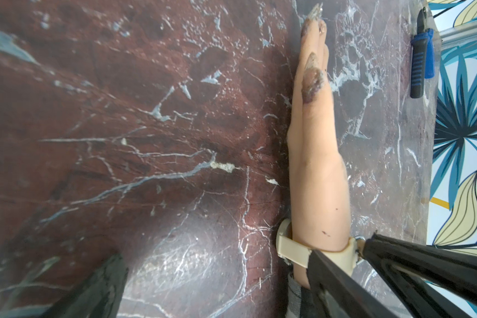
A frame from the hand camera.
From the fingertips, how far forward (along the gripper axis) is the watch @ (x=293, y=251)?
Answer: 0.033 m
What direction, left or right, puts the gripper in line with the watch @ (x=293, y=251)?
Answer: right
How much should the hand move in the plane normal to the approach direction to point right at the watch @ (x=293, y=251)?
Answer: right by 0.060 m, then down by 0.039 m
